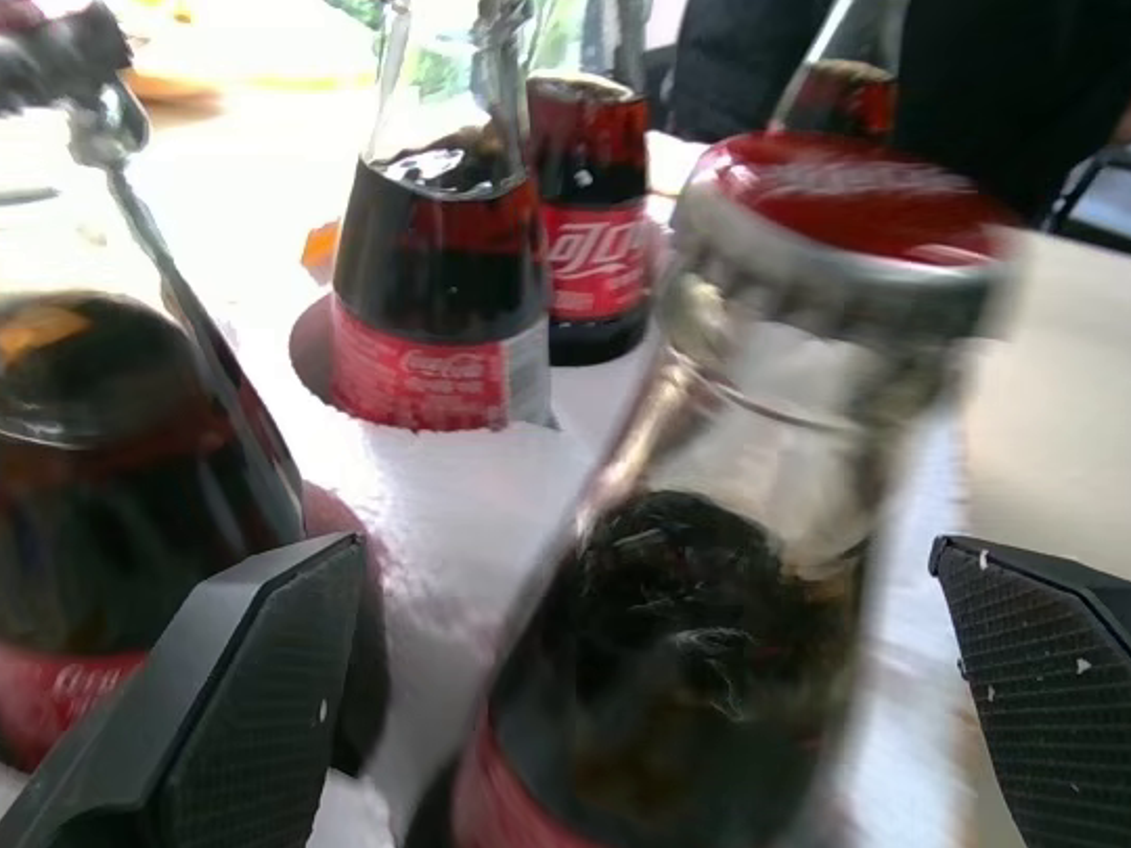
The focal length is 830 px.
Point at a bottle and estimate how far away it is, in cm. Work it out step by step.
Position in the image: (438, 266)
Endpoints: (346, 212), (537, 212)
Span in pixels = 537 - 346 = 191 px
True span ≈ 4.2 cm
Depth = focal length · true span / span in pixels = 830 · 4.2 / 191 = 18.3 cm
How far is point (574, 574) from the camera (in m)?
0.106
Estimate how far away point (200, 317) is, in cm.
11.9
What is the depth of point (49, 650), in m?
0.113
